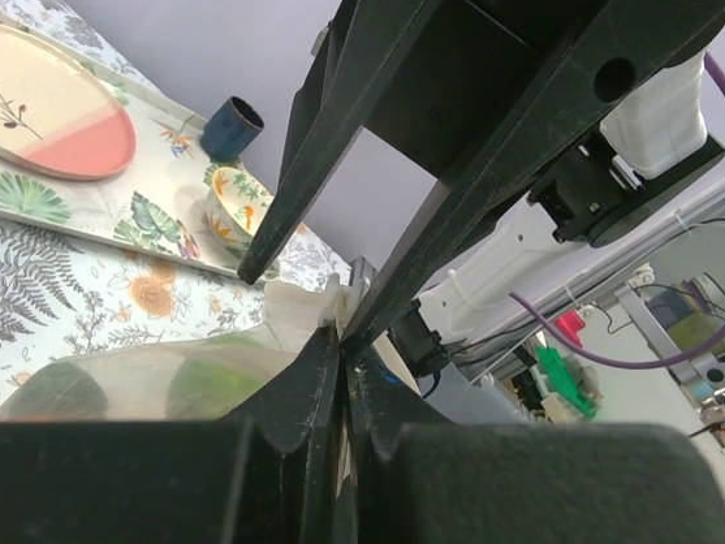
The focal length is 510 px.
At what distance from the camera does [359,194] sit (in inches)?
34.24

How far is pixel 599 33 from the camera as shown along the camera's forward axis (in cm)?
10.6

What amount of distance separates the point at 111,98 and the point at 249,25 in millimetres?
255

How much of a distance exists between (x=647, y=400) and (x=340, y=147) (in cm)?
300.9

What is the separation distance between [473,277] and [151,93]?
49.9cm

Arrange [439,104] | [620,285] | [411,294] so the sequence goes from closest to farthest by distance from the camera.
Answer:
[411,294]
[439,104]
[620,285]

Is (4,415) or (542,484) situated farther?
(4,415)

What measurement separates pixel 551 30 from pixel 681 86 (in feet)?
0.826

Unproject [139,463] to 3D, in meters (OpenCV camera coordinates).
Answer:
(-0.014, 0.012, 0.032)

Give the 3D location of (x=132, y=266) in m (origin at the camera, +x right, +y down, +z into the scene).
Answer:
(-0.225, -0.006, 0.490)

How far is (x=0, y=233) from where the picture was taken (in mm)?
402

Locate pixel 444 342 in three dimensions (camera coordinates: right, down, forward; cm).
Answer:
(9.7, 8.4, 60.7)

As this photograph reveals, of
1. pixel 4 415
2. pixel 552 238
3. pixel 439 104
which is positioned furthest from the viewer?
pixel 552 238

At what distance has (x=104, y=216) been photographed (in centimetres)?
49.3

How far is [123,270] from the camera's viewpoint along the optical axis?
479 millimetres

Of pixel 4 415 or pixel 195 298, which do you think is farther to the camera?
pixel 195 298

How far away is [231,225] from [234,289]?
0.246 ft

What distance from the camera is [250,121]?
0.758 meters

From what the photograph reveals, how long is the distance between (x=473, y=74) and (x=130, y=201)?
484 mm

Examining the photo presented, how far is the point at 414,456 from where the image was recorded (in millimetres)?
34

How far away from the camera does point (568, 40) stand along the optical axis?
0.109 meters

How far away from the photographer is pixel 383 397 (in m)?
0.088

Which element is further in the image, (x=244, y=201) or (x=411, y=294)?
(x=244, y=201)
